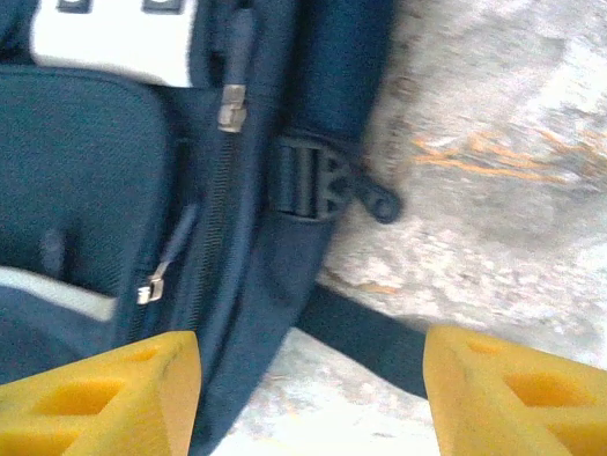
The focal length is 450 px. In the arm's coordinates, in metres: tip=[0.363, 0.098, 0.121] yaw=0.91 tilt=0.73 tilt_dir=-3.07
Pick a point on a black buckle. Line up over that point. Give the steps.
Black buckle: at (311, 177)
Going straight down, the gripper lands at: (442, 280)
Offset right in the image: about -0.036 m
Offset up in the image: about 0.041 m
Image right, in the arm's axes = (cos(yaw), sin(yaw)) = (cos(0.91), sin(0.91)) = (0.614, 0.790)
Image up, in the arm's axes = (-sin(yaw), cos(yaw)) = (-0.790, 0.614)
Move = offset right * image right + offset up * image up = -0.036 * (0.614, 0.790) + 0.041 * (-0.790, 0.614) = (-0.054, -0.003) m
New position = tip + move = (0.363, 0.098) + (-0.054, -0.003) = (0.309, 0.095) m
Distance to move = sqrt((-0.054)^2 + (-0.003)^2) = 0.054 m
Already lined up (within 0.02 m)? 0.054 >= 0.02, so no
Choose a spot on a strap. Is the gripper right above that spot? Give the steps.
Strap: at (370, 337)
Going straight down, the gripper lands at: (442, 280)
Offset right in the image: about -0.031 m
Offset up in the image: about -0.025 m
Image right, in the arm's axes = (cos(yaw), sin(yaw)) = (cos(0.91), sin(0.91)) = (0.614, 0.790)
Image up, in the arm's axes = (-sin(yaw), cos(yaw)) = (-0.790, 0.614)
Move = offset right * image right + offset up * image up = -0.031 * (0.614, 0.790) + (-0.025) * (-0.790, 0.614) = (0.001, -0.040) m
New position = tip + move = (0.363, 0.098) + (0.001, -0.040) = (0.364, 0.058) m
Distance to move = sqrt(0.001^2 + (-0.040)^2) = 0.040 m
Lined up (within 0.02 m)? 0.040 >= 0.02, so no
